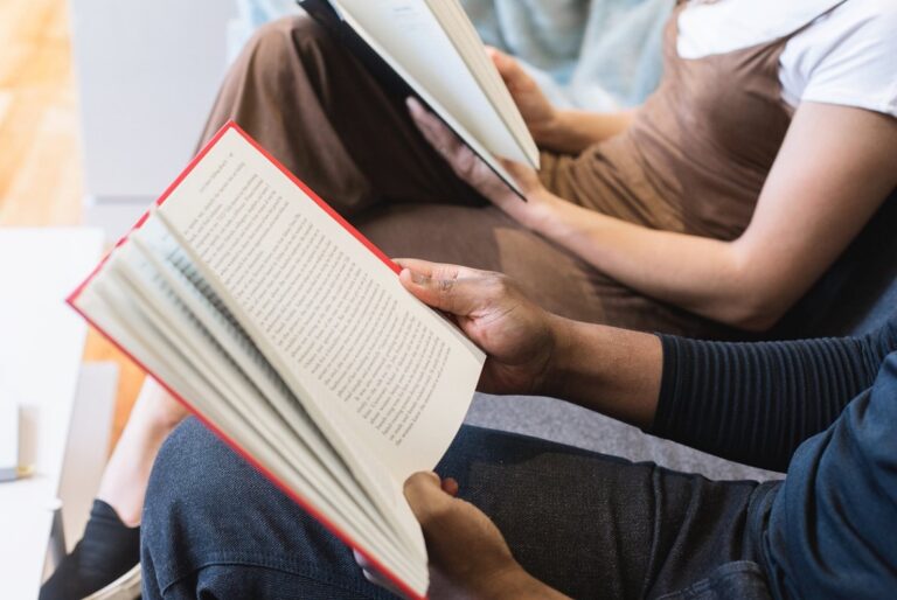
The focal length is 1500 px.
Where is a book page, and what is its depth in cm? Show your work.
Pixel: (326, 311)
Edge pixels: (196, 167), (445, 447)
Size in pixels = √((445 - 196)² + (447 - 167)²) = 375 px
True size ≈ 20.0 cm
Depth = focal length · true size / size in pixels = 1500 · 20.0 / 375 = 80.0 cm
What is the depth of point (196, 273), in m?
0.706
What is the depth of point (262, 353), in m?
0.710
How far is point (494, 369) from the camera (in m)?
0.902
